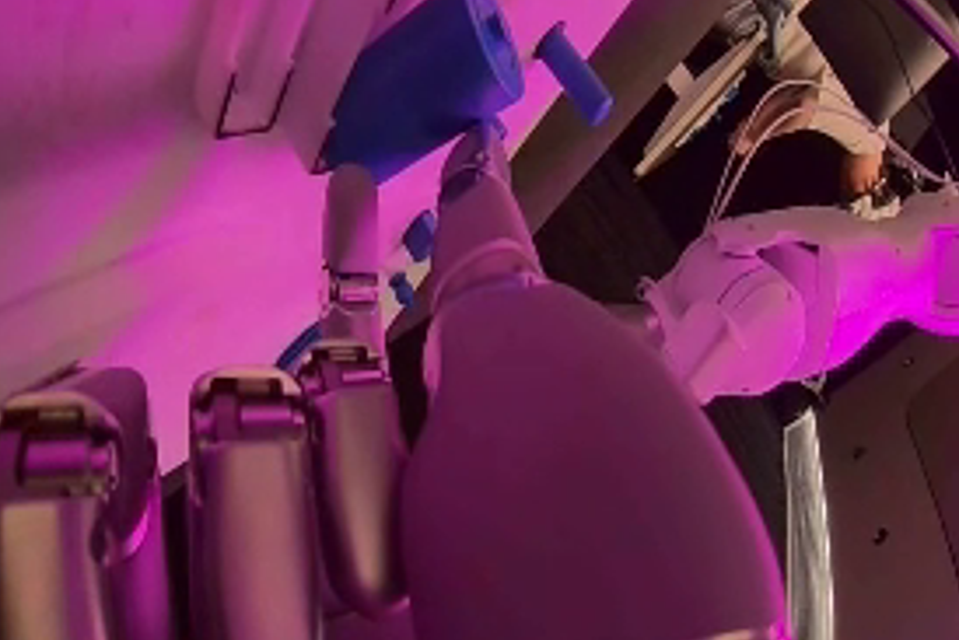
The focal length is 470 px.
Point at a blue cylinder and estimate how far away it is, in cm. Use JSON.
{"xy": [449, 64], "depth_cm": 11.3}
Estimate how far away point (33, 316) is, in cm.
11.6
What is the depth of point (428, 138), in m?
0.130
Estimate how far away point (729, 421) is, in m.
1.915
